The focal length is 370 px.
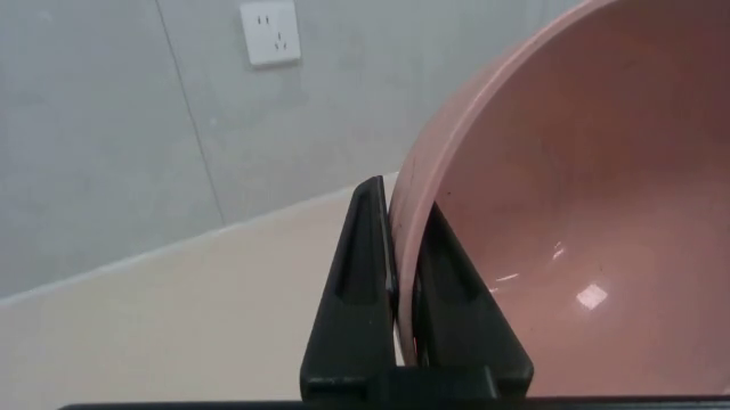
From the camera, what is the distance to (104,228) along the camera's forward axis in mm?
602

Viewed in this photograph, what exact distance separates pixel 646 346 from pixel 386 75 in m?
0.696

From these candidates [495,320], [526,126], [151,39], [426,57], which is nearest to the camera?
[495,320]

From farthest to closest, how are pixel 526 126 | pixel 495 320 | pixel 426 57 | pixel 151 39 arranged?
pixel 426 57 > pixel 151 39 > pixel 526 126 > pixel 495 320

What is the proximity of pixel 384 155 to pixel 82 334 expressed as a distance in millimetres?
625

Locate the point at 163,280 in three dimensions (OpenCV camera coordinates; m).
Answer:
(-0.315, 0.111, 0.580)

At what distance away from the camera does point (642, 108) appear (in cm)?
13.3

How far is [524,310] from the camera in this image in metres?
0.148

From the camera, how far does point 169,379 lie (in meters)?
0.423

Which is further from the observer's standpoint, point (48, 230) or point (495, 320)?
point (48, 230)

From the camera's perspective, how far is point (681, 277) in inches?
5.65

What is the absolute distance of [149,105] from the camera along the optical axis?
55.5 cm

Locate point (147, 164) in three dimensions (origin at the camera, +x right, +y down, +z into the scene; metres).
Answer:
(-0.348, -0.072, 0.593)

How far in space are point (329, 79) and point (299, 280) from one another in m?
0.371

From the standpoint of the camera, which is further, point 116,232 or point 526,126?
point 116,232

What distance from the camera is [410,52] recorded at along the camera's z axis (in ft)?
2.484

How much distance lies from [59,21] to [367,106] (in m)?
0.492

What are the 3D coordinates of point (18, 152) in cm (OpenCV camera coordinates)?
(-46.8, -7.8, 49.9)

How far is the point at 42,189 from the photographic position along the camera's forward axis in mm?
533

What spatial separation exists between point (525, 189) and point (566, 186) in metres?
0.018

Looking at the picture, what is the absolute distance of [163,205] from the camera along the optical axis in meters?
0.637

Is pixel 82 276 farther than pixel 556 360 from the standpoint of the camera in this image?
Yes

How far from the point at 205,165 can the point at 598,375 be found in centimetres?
63.8
